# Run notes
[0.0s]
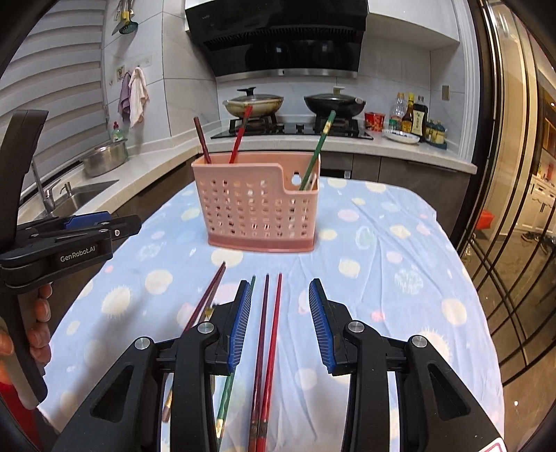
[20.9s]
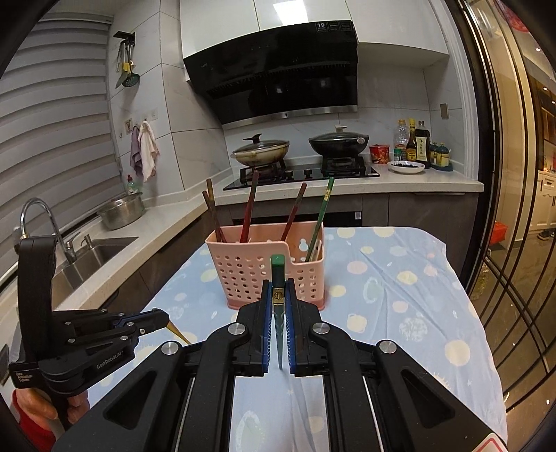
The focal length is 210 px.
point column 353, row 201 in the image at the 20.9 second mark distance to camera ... 33.8 inches.
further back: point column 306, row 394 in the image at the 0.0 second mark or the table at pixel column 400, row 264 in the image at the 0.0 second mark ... The table at pixel column 400, row 264 in the image at the 0.0 second mark.
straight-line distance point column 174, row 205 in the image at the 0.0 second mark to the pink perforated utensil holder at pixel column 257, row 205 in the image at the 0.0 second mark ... 12.1 inches.
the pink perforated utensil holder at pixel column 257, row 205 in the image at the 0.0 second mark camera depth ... 12.1 inches.
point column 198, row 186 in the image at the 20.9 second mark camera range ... 43.2 inches.
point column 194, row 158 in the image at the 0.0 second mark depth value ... 34.4 inches.
